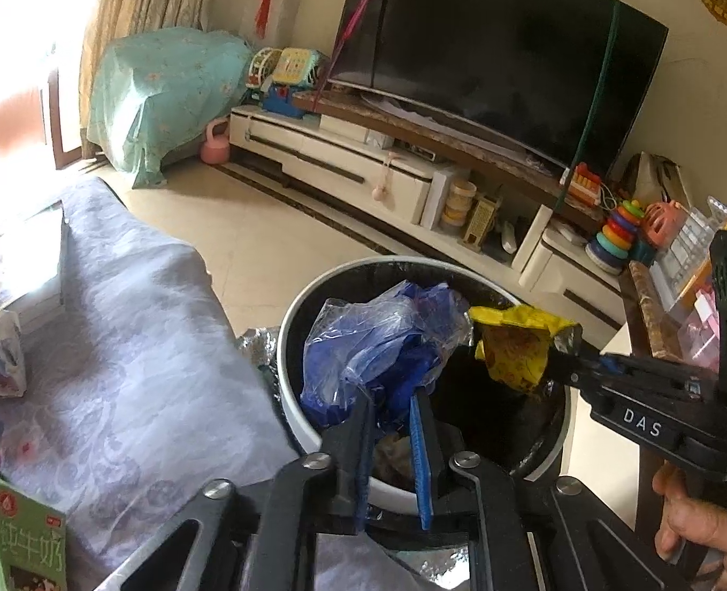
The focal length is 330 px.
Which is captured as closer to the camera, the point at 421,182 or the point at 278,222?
the point at 421,182

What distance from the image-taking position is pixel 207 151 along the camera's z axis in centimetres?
152.6

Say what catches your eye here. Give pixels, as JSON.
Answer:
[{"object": "round white-rimmed bin", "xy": [293, 401]}]

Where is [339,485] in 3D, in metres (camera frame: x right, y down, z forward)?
(-0.007, 0.046, 0.072)

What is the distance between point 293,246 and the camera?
1174 millimetres

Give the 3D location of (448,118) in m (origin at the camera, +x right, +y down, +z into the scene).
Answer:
(0.297, -0.659, 1.083)

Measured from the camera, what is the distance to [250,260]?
3.565 feet

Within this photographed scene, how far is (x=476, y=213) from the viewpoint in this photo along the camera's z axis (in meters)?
1.084

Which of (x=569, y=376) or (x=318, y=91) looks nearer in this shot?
(x=569, y=376)

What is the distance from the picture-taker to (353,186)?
48.60 inches

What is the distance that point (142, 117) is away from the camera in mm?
1143

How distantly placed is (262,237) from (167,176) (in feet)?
2.659

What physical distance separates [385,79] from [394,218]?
1.977ft

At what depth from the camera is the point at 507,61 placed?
2.794 feet

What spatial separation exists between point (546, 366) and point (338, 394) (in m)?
0.125

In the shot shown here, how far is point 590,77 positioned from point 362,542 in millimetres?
1230

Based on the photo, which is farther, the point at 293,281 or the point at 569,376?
the point at 293,281

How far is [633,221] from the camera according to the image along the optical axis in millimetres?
725
